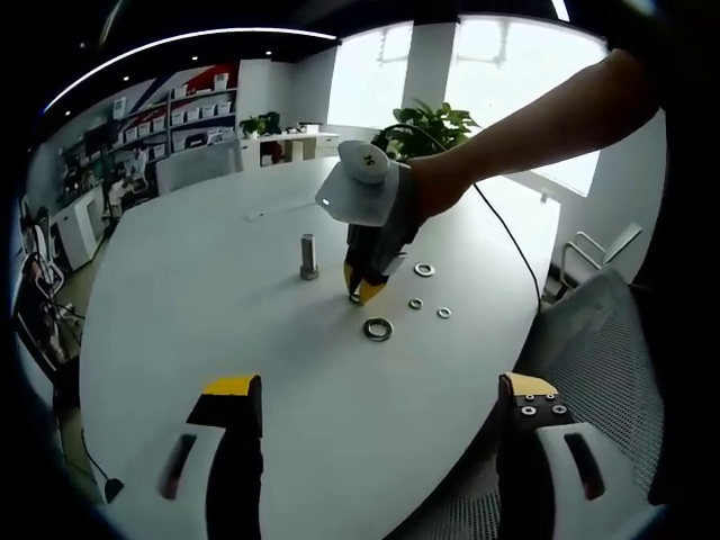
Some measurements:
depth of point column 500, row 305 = 0.346 m.
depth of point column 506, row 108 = 1.782 m.
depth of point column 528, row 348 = 0.294 m.
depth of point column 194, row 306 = 0.270 m.
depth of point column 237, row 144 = 0.857 m.
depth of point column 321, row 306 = 0.307 m.
